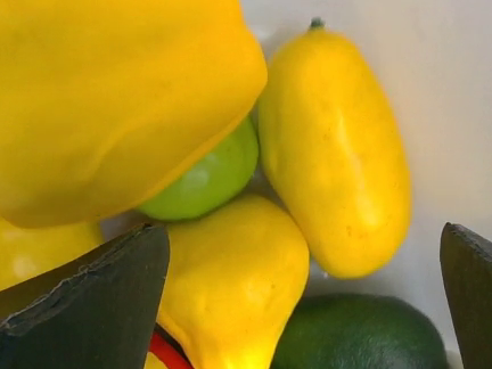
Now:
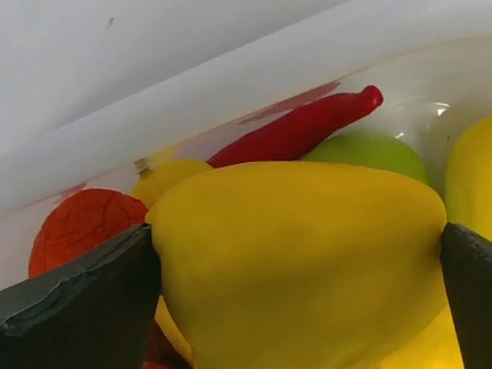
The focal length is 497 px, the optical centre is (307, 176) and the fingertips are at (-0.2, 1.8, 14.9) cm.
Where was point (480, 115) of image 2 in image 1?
[292, 35]
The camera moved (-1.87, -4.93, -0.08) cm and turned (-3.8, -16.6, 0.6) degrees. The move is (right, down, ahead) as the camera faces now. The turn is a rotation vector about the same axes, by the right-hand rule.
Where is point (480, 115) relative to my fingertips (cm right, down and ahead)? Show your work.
Match in image 1: (292, 35)
Lens distortion: small
Without the rotation = (292, 35) rotated by (3.8, 16.6, -0.6) degrees = (439, -8)
Disparity in y = -8 - 115 = -123 px
Pixels from centre = -8 - 176 = -184 px
Depth = (focal length × move down - pixels from centre × move ahead) / disparity = (497 × (-4.93) - (-184) × (-0.08)) / (-123) = (-2450.21 - 14.72) / (-123) = -2464.93 / (-123) = 20.0 cm
Right of the camera = (x - centre x) × depth / focal length = (480 - 307) × 20.0 / 497 = 7.0 cm
Down from the camera = (y - centre y) × depth / focal length = (115 - 176) × 20.0 / 497 = -2.5 cm
From the fingertips = (right, down, depth) - fingertips = (7.0, -2.5, 20.0) - (-0.2, 1.8, 14.9) = (7.2, -4.3, 5.1) cm
Between the fingers? no
